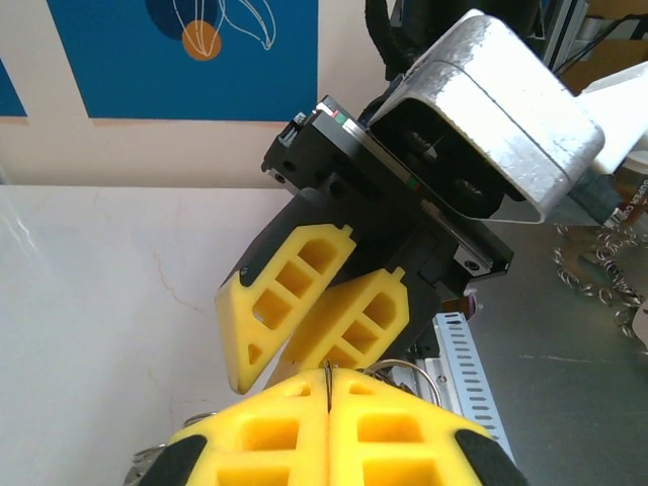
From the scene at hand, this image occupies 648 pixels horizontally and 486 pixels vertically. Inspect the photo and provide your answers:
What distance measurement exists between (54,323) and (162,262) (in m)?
0.16

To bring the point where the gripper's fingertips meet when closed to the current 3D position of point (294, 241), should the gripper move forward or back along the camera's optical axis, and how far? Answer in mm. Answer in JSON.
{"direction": "forward", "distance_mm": 39}

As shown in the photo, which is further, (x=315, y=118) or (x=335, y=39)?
(x=335, y=39)

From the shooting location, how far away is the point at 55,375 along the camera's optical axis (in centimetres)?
45.9

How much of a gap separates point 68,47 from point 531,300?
0.83m

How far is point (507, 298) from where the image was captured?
56.7cm

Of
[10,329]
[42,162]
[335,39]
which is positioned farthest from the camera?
[42,162]

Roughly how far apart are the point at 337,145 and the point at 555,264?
0.61m

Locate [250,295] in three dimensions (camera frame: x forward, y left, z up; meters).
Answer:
(0.127, 0.024, -0.017)

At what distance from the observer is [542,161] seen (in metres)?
0.09

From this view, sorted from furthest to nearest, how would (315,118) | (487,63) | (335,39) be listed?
1. (335,39)
2. (315,118)
3. (487,63)

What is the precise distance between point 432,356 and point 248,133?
1.658 ft

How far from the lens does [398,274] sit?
141 mm

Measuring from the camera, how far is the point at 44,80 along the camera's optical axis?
682mm

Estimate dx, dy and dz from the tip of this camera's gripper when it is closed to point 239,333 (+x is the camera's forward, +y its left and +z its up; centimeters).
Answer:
(3.3, 2.9, 0.6)

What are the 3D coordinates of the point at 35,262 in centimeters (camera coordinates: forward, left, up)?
(60.5, 44.3, -3.1)

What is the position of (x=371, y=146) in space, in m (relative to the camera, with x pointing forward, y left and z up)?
(0.140, -0.016, 0.034)

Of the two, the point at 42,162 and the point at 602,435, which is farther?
the point at 42,162

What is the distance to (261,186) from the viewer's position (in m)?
0.81

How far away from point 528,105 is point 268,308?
3.75 inches

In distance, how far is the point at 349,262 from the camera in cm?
17.6

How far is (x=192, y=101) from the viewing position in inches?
27.65

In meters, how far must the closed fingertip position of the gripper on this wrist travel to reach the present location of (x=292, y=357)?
0.06

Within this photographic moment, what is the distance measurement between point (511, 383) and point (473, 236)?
1.268 ft

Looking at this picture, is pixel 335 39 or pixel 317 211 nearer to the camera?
pixel 317 211

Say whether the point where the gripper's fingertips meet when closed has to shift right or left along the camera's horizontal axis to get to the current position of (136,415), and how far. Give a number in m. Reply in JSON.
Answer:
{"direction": "left", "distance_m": 0.204}

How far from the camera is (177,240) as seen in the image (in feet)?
2.14
